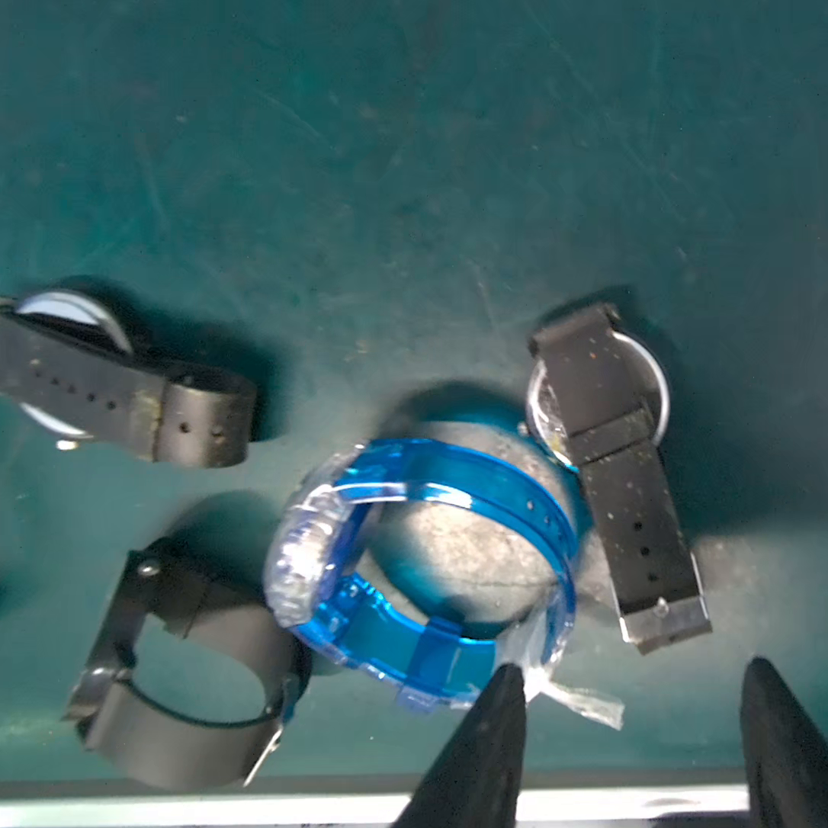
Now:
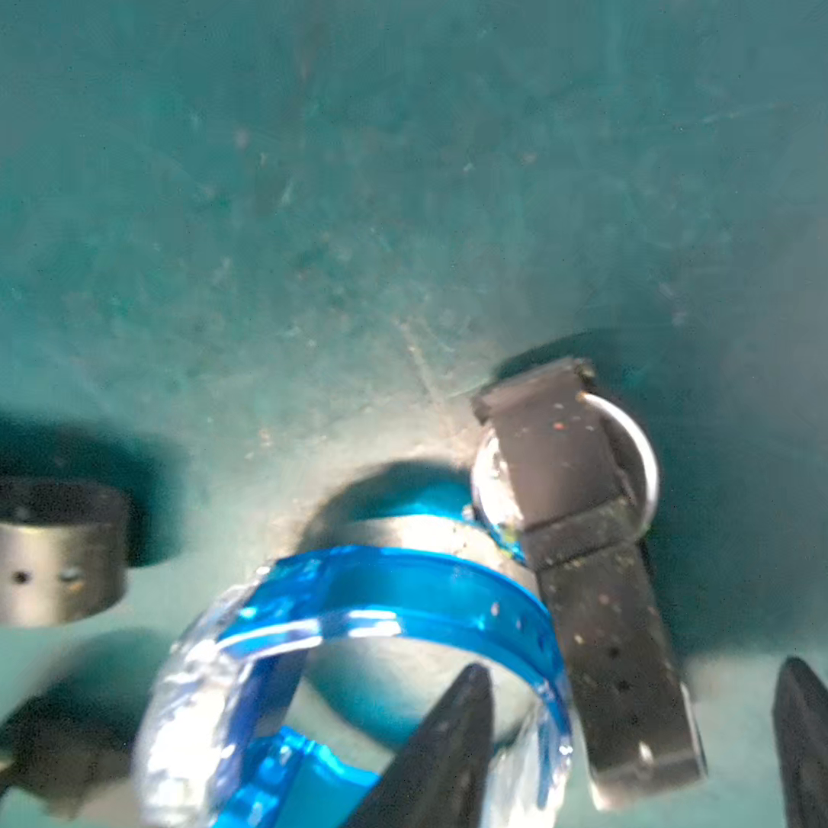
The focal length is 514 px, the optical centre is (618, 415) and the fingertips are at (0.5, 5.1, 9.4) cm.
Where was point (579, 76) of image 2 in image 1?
[626, 84]
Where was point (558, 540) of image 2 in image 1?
[594, 441]
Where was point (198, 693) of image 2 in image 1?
[316, 520]
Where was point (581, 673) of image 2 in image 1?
[612, 542]
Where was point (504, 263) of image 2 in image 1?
[557, 224]
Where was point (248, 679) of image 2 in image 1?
[348, 520]
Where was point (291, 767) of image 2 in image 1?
[357, 600]
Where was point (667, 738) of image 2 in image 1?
[679, 592]
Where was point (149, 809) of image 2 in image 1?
[272, 595]
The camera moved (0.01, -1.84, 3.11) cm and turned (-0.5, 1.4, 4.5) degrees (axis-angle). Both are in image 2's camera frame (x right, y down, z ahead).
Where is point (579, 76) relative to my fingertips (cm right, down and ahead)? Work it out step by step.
Same point in image 1: (626, 84)
Lens distortion: small
Corrected for the turn = (626, 84) rotated by (0.5, -1.4, -4.5) degrees = (587, 78)
Disparity in x = 587 − 579 = 8 px, too small to triangulate
Estimated depth ≈ 10.4 cm
Right of the camera ≈ -0.8 cm
Down from the camera ≈ -6.4 cm
Offset = (right, down, depth) − fingertips = (-0.8, -6.4, 10.4) − (0.5, 5.1, 9.4) = (-1.3, -11.5, 1.0) cm
Between the fingers? no
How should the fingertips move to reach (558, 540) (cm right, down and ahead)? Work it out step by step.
Same point in image 1: (594, 441)
Lens distortion: small
Corrected for the turn = (594, 441) rotated by (0.5, -1.4, -4.5) degrees = (583, 439)
Disparity in y = 439 − 540 = -101 px
Pixels from centre = 439 − 415 = 24 px
Depth = (focal length × move down − pixels from centre × move ahead) ÷ disparity = (514 × (-1.84) − 24 × 3.11) ÷ (-101) = (-945.76 − 74.64) ÷ (-101) = -1020.4 ÷ (-101) = 10.1 cm
Right of the camera ≈ -1.2 cm
Down from the camera ≈ 2.3 cm
Offset = (right, down, depth) − fingertips = (-1.2, 2.3, 10.1) − (0.5, 5.1, 9.4) = (-1.7, -2.8, 0.7) cm
Between the fingers? no
